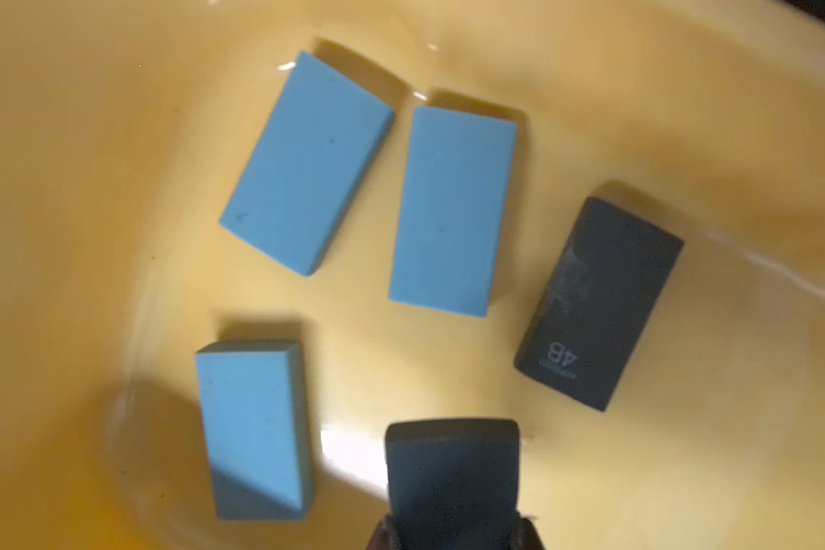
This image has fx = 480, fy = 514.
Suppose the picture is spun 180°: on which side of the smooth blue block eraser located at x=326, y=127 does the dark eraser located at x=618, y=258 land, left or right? left
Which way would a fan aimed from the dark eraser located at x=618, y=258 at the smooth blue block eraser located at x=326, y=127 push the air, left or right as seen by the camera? left
